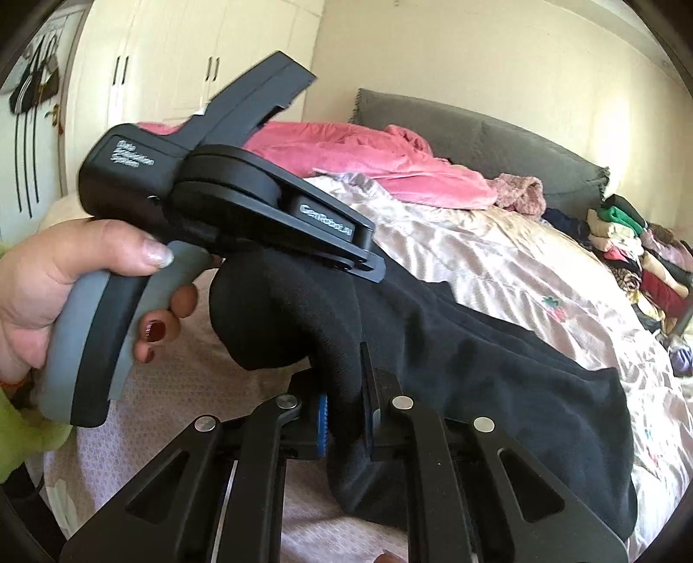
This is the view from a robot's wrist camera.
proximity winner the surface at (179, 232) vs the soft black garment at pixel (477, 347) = surface at (179, 232)
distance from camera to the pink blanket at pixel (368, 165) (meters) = 0.777
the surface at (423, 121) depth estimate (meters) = 1.732
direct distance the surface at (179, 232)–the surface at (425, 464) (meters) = 0.115
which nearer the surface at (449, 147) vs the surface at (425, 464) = surface at (425, 464)
